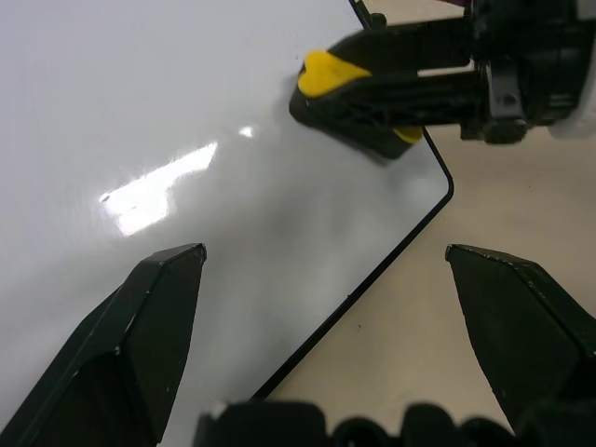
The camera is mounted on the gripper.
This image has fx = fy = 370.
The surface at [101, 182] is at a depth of 13.2 cm.
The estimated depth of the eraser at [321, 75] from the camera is 17.5 cm.
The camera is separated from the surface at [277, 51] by 18.5 cm.
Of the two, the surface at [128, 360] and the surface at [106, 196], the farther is the surface at [106, 196].
